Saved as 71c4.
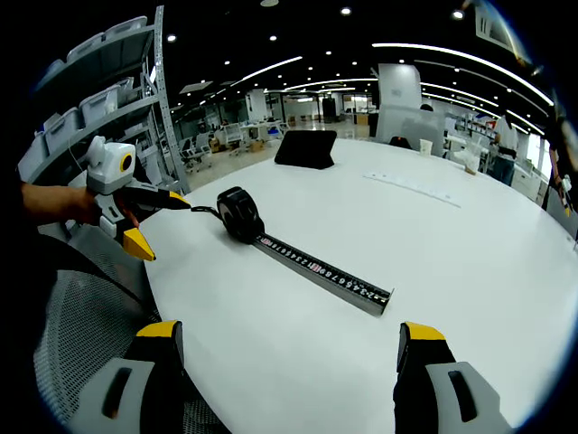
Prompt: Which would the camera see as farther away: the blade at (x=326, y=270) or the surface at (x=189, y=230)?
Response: the surface at (x=189, y=230)

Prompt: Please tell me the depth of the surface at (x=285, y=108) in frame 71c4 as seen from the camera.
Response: 481.3 cm

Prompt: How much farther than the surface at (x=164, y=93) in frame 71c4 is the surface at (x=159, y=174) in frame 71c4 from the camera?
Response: 32.6 cm

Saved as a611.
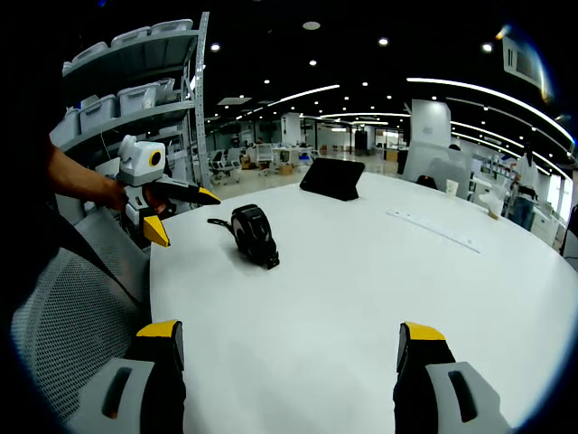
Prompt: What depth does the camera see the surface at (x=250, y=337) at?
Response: 18.2 cm

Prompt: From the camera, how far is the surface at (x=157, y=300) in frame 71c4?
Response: 22.7 cm

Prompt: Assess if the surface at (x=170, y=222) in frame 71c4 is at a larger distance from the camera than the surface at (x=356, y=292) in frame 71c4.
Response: yes

